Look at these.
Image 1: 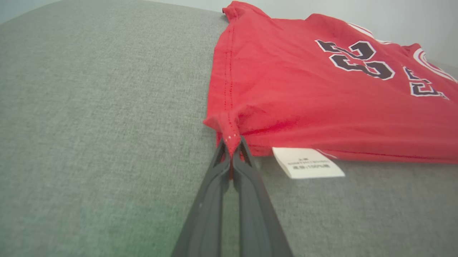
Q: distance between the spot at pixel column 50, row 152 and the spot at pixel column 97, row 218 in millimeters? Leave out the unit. 57
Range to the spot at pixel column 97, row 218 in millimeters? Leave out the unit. 90
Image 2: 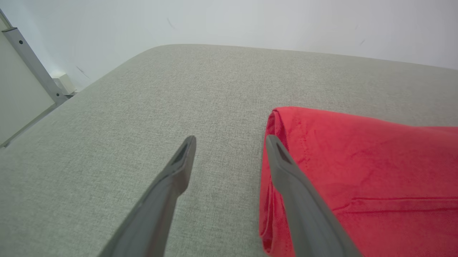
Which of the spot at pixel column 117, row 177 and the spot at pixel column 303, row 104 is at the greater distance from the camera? spot at pixel column 303, row 104
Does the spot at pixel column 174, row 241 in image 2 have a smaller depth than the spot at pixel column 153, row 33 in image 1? Yep
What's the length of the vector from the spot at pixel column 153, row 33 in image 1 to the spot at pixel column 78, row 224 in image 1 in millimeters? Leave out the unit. 207
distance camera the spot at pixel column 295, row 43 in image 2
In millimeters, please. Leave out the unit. 529
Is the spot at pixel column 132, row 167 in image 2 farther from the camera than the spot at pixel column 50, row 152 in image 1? Yep
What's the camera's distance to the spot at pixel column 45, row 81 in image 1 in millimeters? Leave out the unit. 136
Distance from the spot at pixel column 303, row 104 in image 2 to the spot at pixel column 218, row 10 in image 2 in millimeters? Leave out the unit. 461
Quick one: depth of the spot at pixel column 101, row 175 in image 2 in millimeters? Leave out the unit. 164
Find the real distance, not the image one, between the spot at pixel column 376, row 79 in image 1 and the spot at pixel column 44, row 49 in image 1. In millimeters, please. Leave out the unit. 365
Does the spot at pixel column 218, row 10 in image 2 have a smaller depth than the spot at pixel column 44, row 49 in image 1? Nope
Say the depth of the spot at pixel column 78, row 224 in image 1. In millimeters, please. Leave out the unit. 87
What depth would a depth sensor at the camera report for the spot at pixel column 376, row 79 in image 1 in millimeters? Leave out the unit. 198
